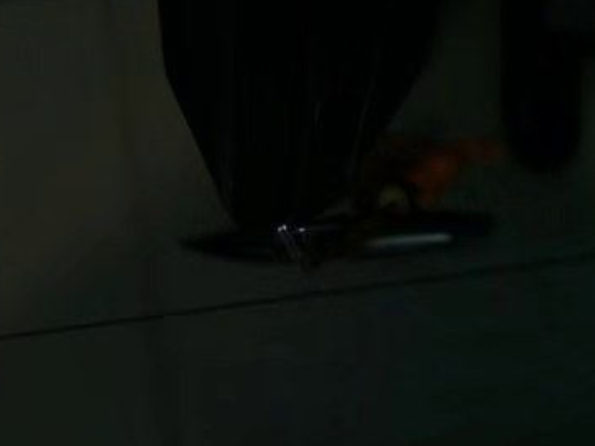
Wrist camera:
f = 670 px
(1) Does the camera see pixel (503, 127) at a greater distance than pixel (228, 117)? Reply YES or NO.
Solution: YES.
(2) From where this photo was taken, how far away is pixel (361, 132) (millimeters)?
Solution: 87 mm.
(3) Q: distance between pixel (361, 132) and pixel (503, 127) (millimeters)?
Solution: 584 mm.
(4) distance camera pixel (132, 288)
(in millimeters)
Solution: 625 mm.
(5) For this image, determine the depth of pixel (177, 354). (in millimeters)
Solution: 625 mm.
